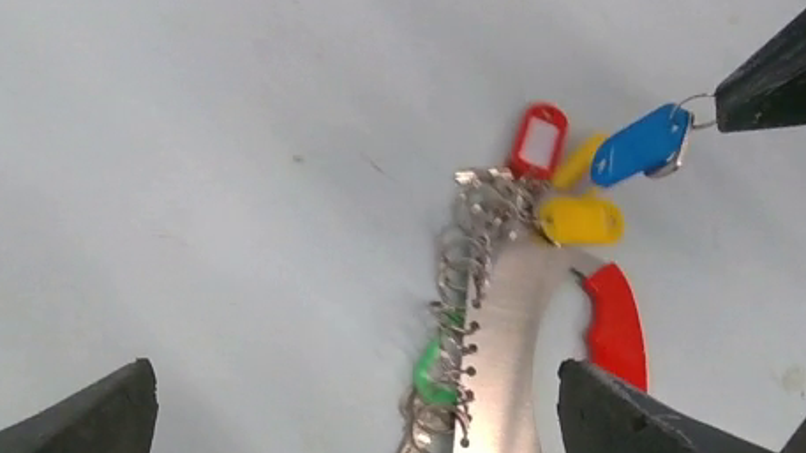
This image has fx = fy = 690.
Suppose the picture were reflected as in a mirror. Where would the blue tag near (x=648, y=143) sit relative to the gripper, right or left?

left

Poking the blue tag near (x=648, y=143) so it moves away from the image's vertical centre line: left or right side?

left

